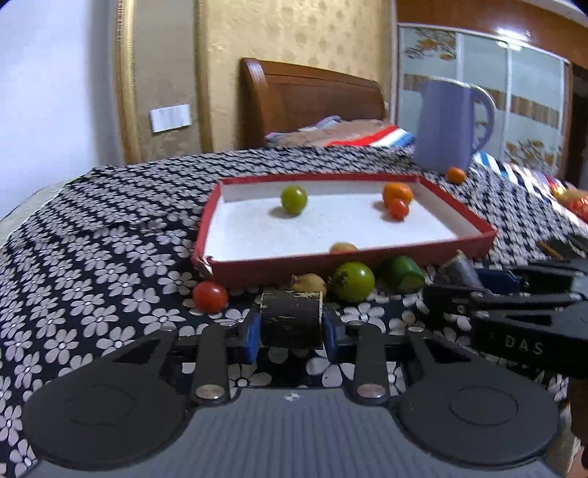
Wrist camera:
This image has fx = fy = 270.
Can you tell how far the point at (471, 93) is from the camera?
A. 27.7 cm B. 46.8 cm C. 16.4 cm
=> B
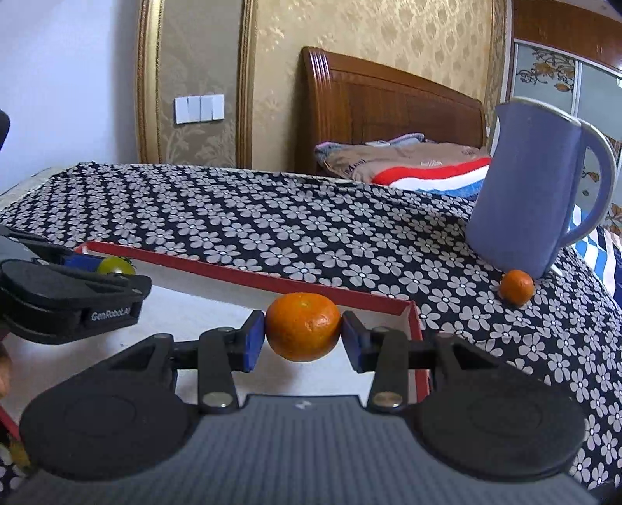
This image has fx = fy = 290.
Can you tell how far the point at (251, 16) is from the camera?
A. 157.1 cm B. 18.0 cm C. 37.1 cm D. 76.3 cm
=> D
